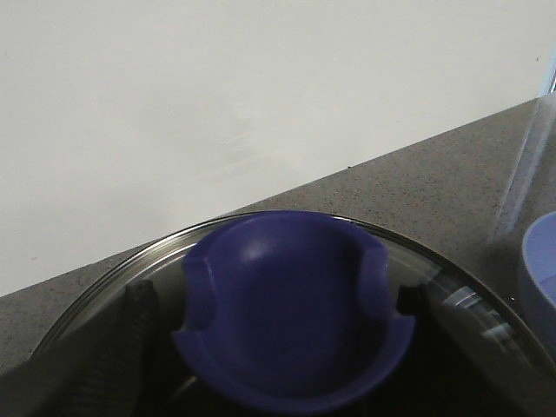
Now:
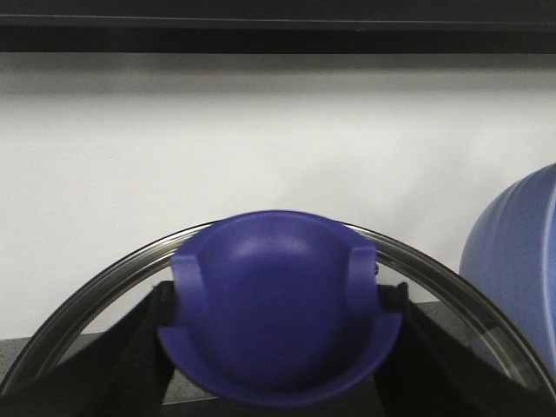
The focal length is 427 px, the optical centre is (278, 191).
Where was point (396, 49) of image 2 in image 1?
out of view
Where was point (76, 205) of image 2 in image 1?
out of view
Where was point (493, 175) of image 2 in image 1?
[218, 38]
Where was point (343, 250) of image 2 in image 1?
moved
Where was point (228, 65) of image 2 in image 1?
out of view
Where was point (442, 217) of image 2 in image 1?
[171, 108]
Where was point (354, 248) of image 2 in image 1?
moved
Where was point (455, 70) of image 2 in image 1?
out of view
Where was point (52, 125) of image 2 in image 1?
out of view
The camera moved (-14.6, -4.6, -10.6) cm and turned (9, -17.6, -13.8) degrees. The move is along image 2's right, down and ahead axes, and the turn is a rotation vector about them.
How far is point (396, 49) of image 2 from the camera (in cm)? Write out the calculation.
In image 1: out of view, so can't triangulate
Estimated depth ≈ 31.7 cm
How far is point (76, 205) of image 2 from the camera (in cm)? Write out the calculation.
In image 1: out of view, so can't triangulate
Estimated depth ≈ 39.5 cm
